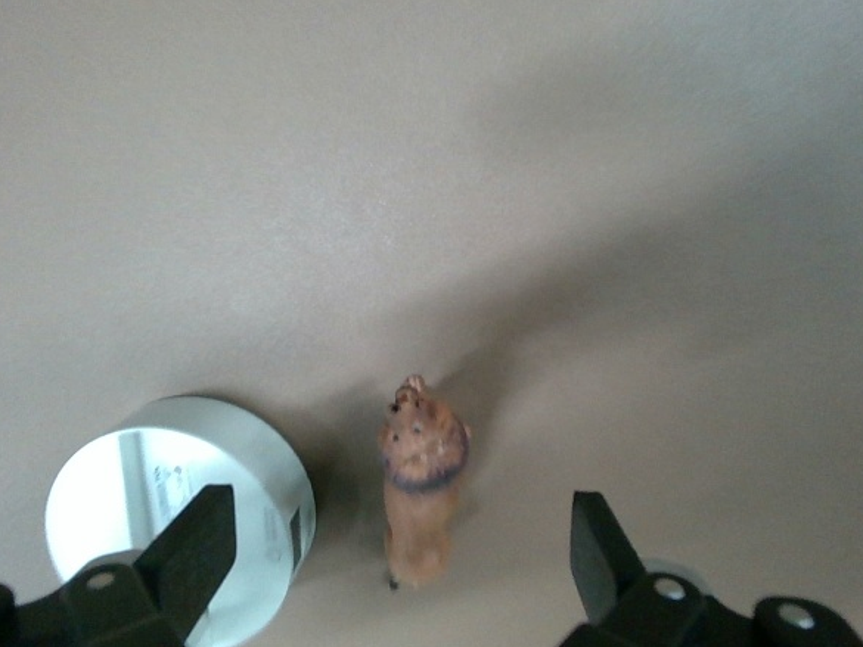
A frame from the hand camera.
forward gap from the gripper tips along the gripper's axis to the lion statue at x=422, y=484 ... 36 mm
